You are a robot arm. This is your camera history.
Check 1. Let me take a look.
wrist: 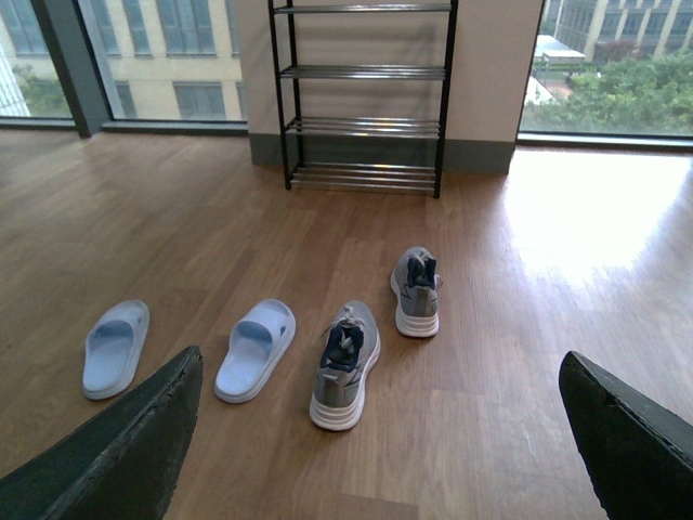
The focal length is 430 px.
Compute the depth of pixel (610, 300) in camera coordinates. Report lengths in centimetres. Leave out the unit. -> 94.9
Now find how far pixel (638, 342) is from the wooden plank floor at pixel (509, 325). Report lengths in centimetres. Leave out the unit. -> 24.1
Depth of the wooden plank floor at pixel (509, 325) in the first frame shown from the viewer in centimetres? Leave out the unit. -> 88.3
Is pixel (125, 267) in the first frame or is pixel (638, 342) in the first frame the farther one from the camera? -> pixel (125, 267) in the first frame
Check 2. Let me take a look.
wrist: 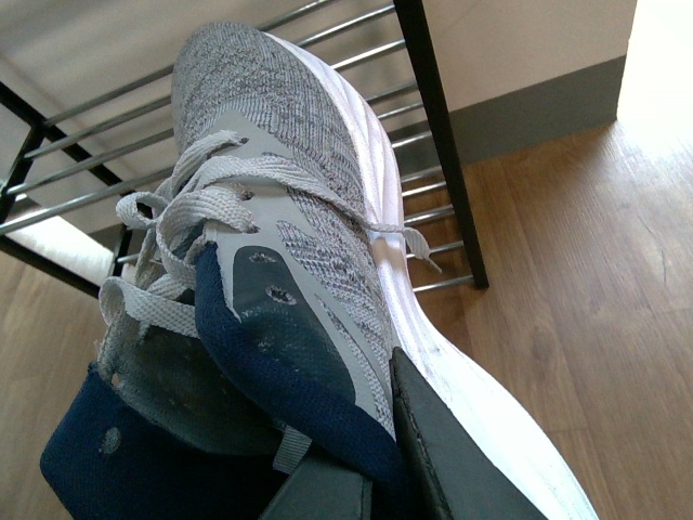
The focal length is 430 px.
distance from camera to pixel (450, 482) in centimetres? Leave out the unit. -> 6.0
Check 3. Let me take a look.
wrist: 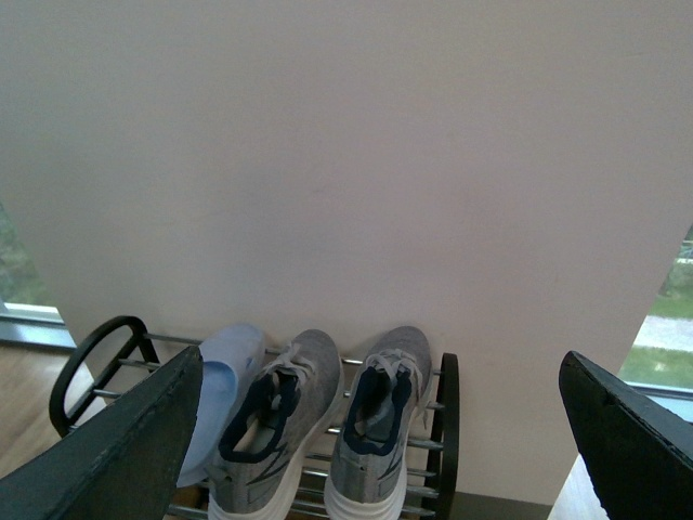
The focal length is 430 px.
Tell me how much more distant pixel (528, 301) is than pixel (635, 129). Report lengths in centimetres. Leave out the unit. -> 11.8
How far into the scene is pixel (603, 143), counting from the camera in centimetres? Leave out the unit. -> 44.7
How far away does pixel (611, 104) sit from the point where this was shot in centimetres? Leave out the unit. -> 42.8
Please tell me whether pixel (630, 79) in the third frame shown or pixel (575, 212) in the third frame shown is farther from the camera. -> pixel (575, 212) in the third frame shown
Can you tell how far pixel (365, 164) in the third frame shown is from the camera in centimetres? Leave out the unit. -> 50.2
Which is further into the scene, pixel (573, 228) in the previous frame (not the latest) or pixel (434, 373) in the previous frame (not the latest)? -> pixel (573, 228) in the previous frame (not the latest)
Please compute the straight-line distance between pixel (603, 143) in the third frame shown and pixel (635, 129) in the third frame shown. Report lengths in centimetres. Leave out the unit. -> 3.0
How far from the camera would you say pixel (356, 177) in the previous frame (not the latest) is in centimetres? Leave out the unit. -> 14.4
